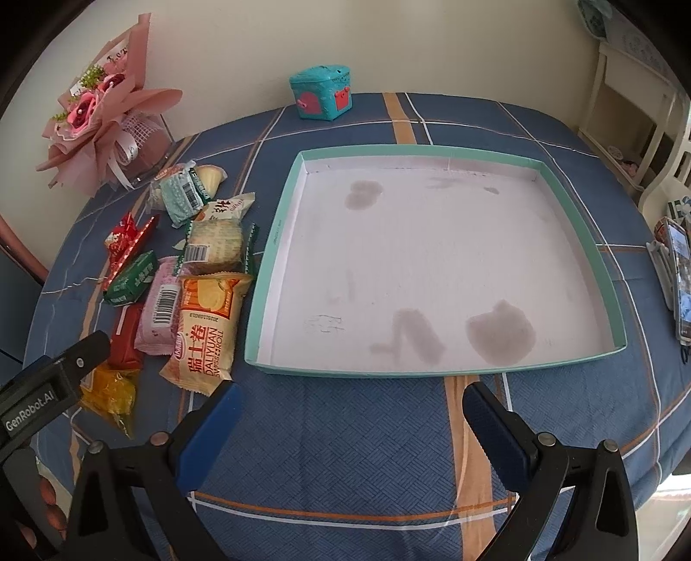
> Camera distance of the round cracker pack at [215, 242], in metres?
0.203 metres
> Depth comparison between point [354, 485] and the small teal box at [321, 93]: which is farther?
the small teal box at [321, 93]
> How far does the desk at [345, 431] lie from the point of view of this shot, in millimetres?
159 millimetres
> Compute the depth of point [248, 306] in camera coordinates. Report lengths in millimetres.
210 millimetres
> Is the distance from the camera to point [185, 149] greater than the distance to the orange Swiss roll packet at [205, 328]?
yep
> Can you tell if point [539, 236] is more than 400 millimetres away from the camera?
nope
